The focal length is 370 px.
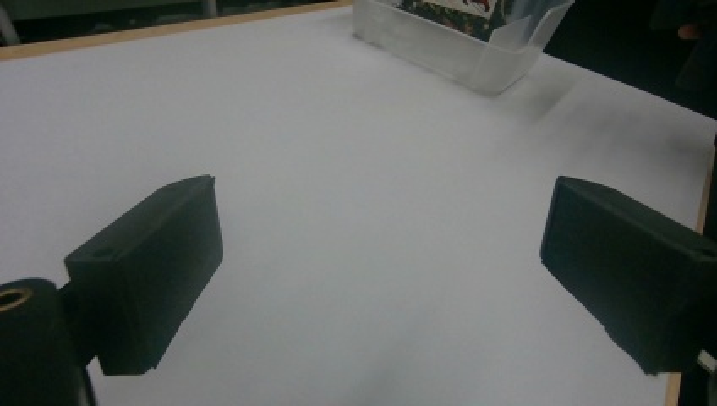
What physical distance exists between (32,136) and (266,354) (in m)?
0.225

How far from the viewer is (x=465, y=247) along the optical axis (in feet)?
0.765

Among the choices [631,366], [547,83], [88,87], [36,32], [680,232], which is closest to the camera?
[680,232]

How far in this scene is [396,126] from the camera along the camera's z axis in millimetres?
330

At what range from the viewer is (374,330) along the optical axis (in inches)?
7.11

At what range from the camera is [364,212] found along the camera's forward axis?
0.243 m

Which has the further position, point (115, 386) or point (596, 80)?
point (596, 80)

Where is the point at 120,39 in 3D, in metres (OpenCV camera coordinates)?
(-0.244, -0.168, 0.376)

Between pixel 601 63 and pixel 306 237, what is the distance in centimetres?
56.7

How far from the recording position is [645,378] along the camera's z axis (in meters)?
0.186

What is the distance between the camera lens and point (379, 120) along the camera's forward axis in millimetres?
332

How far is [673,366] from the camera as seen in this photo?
0.065 meters

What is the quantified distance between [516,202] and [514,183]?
0.93 inches

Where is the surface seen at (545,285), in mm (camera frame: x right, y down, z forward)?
(114, 50, 221)

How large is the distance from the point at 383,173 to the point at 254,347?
6.17 inches

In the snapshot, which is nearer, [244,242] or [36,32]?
[244,242]

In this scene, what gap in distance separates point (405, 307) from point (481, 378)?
1.90 inches

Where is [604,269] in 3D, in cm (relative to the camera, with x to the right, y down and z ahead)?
(5.3, 1.4, 7.7)

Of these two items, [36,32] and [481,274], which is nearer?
[481,274]

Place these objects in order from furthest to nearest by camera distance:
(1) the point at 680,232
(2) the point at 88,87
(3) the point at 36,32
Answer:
(3) the point at 36,32, (2) the point at 88,87, (1) the point at 680,232

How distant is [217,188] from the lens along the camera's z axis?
0.777ft

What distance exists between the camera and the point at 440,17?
0.438 meters

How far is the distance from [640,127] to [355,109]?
1.110ft
